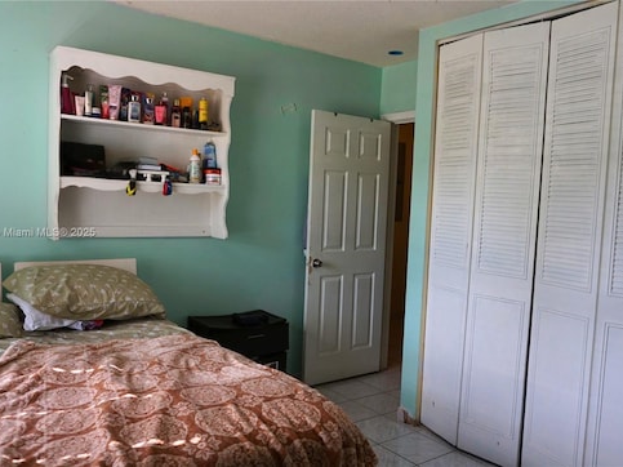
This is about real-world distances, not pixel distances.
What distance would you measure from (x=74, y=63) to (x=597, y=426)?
318 cm

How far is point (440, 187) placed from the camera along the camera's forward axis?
3139 mm

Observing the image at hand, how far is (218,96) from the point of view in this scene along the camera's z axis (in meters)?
3.38

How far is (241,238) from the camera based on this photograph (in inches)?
147

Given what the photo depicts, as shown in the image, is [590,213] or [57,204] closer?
[590,213]

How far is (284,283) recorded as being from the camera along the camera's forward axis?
3.98 metres

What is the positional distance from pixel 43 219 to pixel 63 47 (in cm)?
94

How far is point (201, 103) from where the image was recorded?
327 centimetres

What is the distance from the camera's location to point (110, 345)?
2239mm

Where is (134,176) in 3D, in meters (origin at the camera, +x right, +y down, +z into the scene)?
(-1.00, -0.33, 3.03)

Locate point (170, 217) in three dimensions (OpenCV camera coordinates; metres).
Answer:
(-0.91, -0.10, 3.43)

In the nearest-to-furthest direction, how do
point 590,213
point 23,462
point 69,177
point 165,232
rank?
point 23,462, point 590,213, point 69,177, point 165,232

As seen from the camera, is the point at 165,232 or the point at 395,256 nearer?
the point at 165,232

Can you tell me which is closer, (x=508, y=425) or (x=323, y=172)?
(x=508, y=425)

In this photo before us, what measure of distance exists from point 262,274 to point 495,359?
1776mm

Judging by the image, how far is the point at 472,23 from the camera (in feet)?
9.72

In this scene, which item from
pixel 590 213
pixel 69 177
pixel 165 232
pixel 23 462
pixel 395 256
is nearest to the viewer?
pixel 23 462

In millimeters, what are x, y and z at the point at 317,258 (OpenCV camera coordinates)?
(51, 189, 3909)

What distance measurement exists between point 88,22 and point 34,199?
3.45ft

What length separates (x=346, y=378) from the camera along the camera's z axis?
13.7 ft

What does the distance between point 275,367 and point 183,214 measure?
1.19 m

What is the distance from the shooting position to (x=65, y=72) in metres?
2.92

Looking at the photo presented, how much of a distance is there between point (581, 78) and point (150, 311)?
2492 mm
